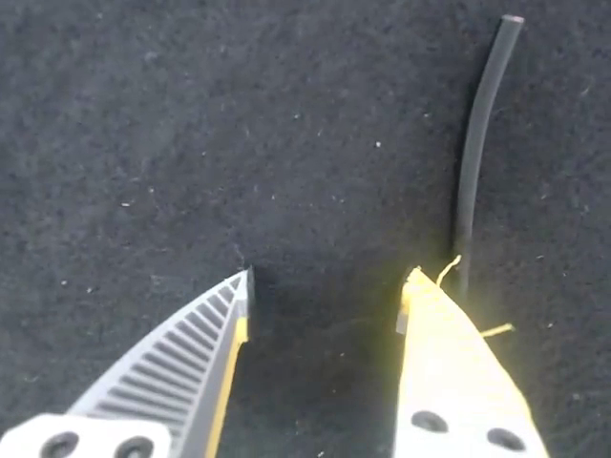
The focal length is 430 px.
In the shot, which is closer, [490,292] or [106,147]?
[106,147]

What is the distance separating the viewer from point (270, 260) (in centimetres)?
11.8

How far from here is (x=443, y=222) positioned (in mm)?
123

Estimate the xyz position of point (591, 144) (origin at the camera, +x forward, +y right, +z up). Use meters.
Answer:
(0.125, 0.085, 0.022)

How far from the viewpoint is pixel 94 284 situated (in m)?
0.113

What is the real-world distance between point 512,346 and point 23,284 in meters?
0.142

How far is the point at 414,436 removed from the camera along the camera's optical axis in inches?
2.72

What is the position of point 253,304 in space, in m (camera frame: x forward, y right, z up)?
(0.117, -0.011, -0.022)

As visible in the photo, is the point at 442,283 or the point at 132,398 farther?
the point at 442,283

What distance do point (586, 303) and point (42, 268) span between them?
16.0 cm

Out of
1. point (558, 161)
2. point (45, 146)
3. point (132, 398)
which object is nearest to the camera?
point (132, 398)

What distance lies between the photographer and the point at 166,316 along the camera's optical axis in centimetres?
11.8

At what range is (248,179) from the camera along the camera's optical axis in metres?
0.111

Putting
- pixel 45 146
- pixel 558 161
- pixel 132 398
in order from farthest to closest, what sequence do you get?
pixel 558 161, pixel 45 146, pixel 132 398

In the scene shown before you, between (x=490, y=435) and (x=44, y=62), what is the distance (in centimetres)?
11.6

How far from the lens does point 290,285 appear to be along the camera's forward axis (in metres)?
0.121

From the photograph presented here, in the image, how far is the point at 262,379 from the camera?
0.418ft

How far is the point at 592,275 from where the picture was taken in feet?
0.447

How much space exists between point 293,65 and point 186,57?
2.5cm

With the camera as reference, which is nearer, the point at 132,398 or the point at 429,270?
the point at 132,398

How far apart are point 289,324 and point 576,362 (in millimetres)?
98

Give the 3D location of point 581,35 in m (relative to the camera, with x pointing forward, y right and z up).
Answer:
(0.117, 0.077, 0.050)
